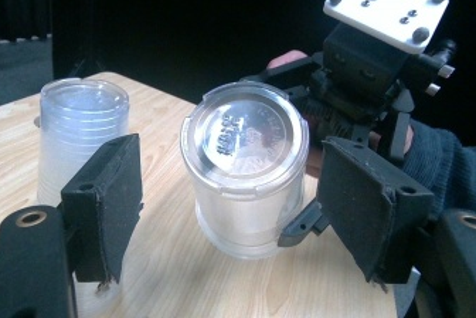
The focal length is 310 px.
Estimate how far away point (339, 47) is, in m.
0.181
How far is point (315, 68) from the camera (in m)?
0.218
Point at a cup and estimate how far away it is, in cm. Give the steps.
Position in the image: (245, 131)
Edge pixels: (189, 169), (303, 169)
Size in pixels = 303 - 189 = 114 px
Actual size ≈ 4.4 cm
Distance = focal length · actual size / size in pixels = 310 · 4.4 / 114 = 12.0 cm
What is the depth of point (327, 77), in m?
0.206
